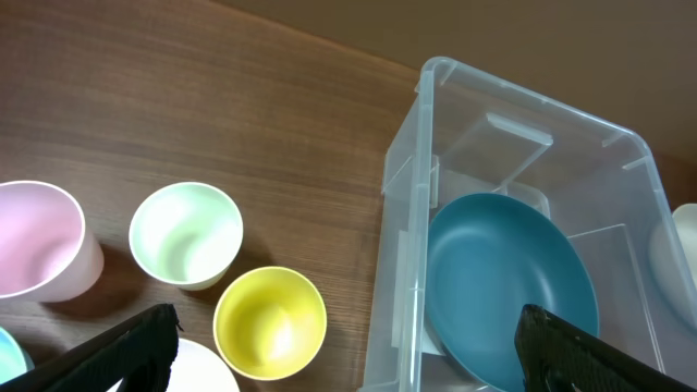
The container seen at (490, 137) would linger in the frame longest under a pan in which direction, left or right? Right.
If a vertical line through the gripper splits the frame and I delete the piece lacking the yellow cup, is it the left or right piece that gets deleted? Right.
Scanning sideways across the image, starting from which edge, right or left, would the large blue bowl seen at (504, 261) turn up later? Left.
